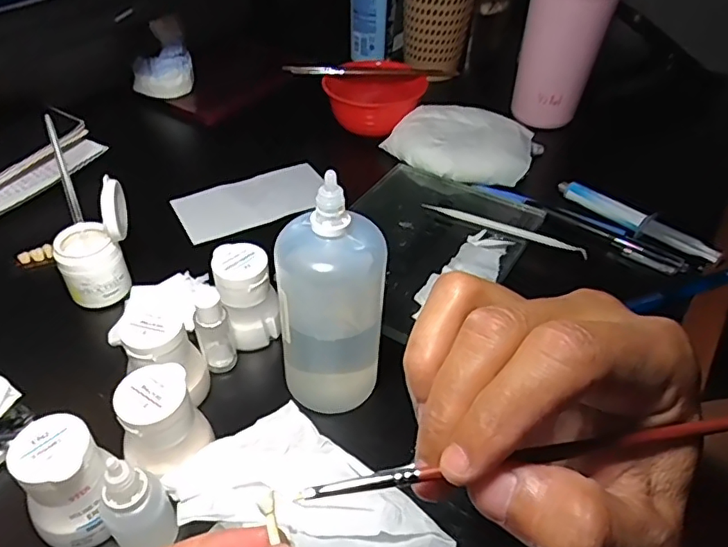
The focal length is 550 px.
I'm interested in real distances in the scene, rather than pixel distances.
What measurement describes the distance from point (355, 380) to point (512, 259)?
186 mm

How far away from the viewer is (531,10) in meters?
0.574

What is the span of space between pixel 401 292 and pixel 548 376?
274 millimetres

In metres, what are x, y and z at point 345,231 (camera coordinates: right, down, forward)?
(-0.010, -0.021, 0.281)

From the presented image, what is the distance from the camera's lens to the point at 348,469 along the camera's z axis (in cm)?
31.5

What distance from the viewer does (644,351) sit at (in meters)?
0.159

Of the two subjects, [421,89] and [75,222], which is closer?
[75,222]

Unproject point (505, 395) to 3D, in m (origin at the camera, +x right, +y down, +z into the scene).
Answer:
(0.038, 0.033, 0.150)

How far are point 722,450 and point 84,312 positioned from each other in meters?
0.402

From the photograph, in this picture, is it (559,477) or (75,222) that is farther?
(75,222)

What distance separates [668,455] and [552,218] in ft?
1.174

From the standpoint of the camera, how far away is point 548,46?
571 millimetres

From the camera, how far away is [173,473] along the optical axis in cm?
29.3

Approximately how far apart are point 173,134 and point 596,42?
0.479 metres

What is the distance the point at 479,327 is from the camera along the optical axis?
0.553ft

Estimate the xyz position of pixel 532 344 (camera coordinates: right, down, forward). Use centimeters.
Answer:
(4.5, 1.9, 15.3)

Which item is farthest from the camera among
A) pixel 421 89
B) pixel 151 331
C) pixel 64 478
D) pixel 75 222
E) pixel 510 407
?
pixel 421 89

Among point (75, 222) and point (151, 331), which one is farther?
point (75, 222)

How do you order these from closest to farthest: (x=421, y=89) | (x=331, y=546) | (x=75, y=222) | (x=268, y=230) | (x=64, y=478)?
1. (x=64, y=478)
2. (x=331, y=546)
3. (x=75, y=222)
4. (x=268, y=230)
5. (x=421, y=89)

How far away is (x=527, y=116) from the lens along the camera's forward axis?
63.4cm

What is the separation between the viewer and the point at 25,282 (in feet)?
1.435

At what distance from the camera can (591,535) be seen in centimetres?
13.7

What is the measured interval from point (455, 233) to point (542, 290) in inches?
3.92
